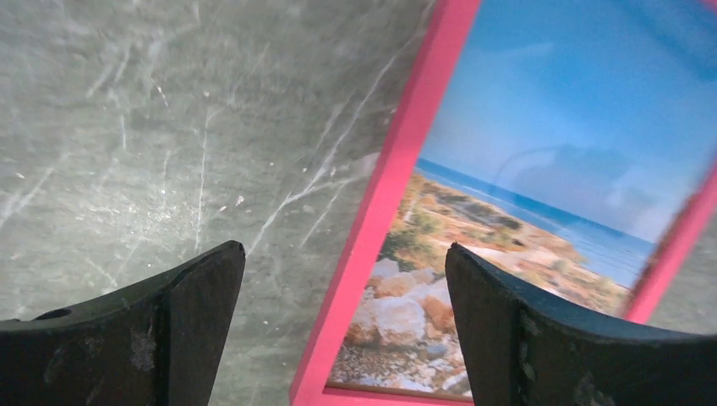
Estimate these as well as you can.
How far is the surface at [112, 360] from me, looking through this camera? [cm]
7.0 cm.
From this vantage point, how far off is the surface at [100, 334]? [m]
0.067 m.
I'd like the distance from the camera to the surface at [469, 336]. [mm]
118 mm.
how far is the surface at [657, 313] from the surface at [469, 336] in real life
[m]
0.426 m.
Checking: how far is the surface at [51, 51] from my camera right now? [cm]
20.2 cm.
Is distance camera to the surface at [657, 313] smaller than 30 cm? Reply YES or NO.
NO.
